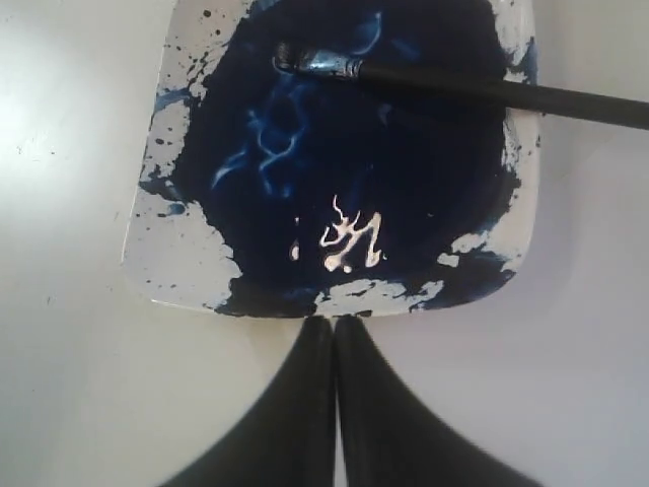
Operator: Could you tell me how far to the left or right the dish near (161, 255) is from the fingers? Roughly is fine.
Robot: left 4 in
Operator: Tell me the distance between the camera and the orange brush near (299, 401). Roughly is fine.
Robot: not in frame
